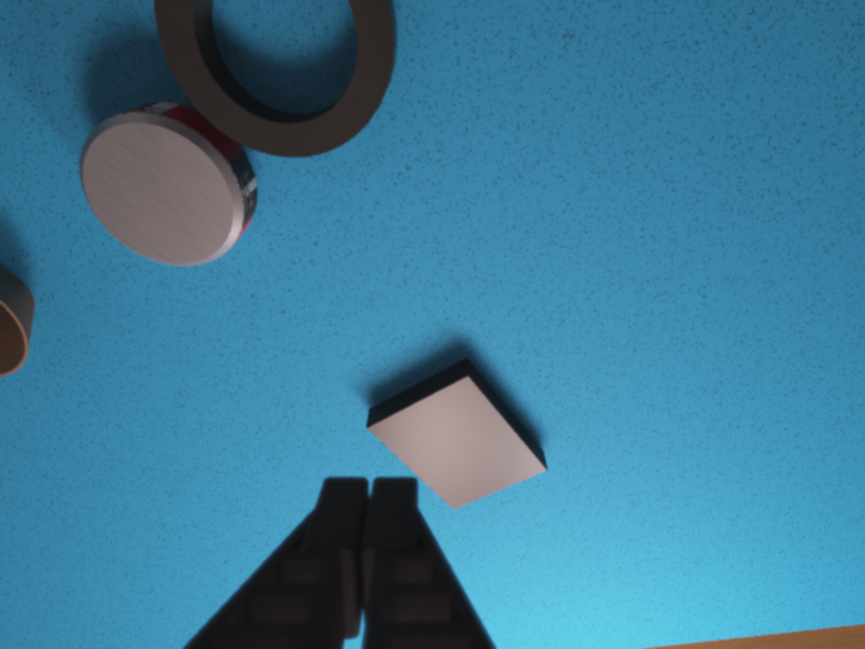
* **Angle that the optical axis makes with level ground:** 56 deg
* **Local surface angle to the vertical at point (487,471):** 90 deg
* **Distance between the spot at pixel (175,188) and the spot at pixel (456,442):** 10.1 inches
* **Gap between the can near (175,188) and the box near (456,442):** 6.4 inches
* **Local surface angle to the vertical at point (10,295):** 27 deg
